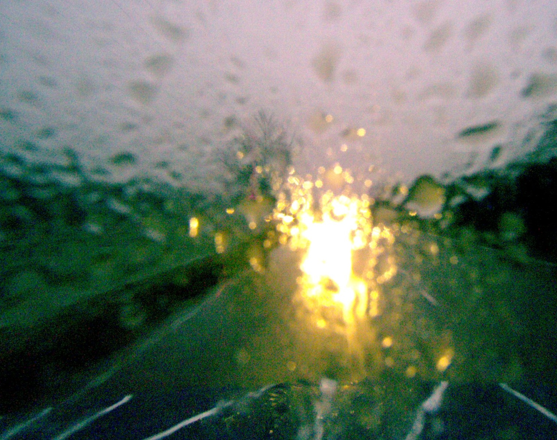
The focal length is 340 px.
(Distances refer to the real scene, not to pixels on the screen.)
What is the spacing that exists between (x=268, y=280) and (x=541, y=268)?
7.00 metres

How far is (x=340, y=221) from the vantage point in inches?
775

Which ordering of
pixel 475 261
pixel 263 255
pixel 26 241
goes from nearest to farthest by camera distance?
1. pixel 475 261
2. pixel 263 255
3. pixel 26 241

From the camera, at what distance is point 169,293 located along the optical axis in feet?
24.2

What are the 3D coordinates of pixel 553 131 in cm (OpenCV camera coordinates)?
(1363, -440, 1469)

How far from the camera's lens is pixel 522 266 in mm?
8151

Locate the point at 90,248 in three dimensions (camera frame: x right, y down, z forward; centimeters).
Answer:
(-2576, 392, 5277)

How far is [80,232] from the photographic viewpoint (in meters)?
88.0

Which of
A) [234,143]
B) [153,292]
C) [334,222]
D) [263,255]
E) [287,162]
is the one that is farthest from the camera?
[287,162]

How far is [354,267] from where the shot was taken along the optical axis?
30.7ft

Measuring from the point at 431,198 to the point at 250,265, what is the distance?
33.2 m

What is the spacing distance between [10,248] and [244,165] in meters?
43.8

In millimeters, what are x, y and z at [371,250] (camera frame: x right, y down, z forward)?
(3672, 1177, 12607)

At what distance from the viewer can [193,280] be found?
27.7 ft

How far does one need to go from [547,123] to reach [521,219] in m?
5.08

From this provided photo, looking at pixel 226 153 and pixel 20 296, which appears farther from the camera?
pixel 226 153

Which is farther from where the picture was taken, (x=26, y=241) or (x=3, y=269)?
(x=26, y=241)

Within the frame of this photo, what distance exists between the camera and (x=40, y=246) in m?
58.0

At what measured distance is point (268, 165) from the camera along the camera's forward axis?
108 ft

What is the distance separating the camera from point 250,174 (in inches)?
1136

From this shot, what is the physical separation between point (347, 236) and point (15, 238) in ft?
244

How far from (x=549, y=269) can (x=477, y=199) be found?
16274 millimetres

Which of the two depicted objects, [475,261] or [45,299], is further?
[45,299]
